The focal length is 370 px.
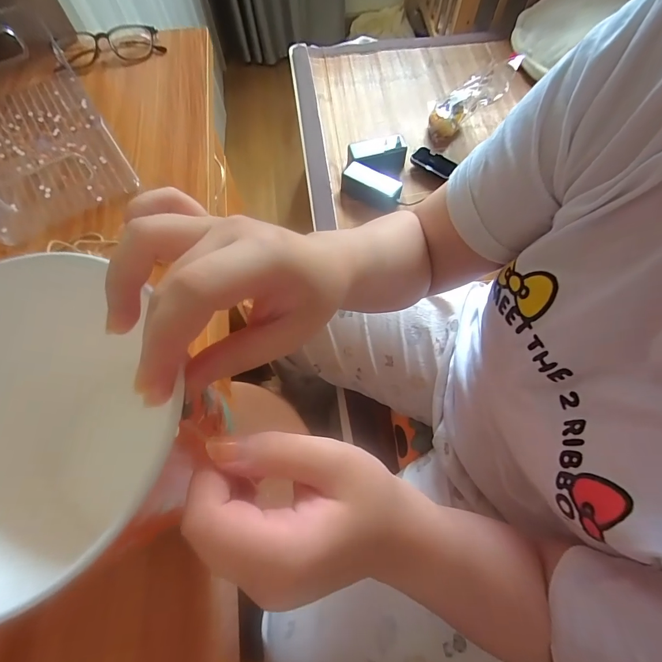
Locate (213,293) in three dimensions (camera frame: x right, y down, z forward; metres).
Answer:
(-0.046, -0.015, 0.142)

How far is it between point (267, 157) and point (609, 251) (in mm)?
1524

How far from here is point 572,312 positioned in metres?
0.270

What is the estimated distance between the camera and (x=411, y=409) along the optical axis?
0.550m

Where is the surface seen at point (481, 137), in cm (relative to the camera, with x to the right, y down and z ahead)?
(36.9, -47.3, 89.8)

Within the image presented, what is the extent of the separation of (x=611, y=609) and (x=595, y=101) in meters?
0.310

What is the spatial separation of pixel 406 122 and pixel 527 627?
103.1 cm

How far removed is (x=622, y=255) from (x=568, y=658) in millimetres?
275

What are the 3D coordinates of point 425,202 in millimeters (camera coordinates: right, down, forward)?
(99, -134, 383)

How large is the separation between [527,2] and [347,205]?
0.852m

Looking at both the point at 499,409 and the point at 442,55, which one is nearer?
the point at 499,409

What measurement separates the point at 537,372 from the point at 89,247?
43.1cm

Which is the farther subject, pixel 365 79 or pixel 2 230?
pixel 365 79

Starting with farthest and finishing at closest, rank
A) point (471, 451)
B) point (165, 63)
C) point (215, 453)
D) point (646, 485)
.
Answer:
point (165, 63), point (471, 451), point (646, 485), point (215, 453)

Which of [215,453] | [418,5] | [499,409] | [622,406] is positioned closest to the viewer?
[215,453]

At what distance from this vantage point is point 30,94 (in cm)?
45.2

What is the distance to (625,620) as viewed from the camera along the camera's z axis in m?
0.219

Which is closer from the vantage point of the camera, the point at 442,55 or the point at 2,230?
the point at 2,230

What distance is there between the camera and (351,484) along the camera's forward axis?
17.3cm

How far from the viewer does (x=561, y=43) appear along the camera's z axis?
2.838 ft

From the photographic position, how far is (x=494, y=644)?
0.889 feet

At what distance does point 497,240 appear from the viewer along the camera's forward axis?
0.317m

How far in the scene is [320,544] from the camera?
6.10 inches
